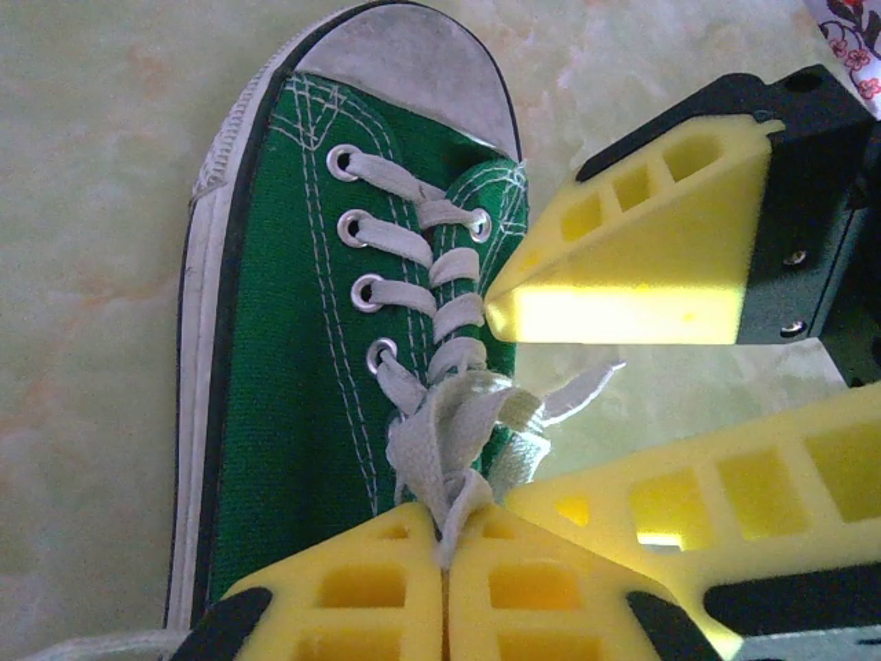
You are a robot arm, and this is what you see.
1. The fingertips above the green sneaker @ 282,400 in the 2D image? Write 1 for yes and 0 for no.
0.
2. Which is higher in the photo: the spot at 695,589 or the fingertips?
In the photo, the fingertips appear higher than the spot at 695,589.
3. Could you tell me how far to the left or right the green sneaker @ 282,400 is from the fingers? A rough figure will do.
Approximately 3 cm to the left.
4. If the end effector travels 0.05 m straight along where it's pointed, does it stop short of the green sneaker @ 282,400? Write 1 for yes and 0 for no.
0
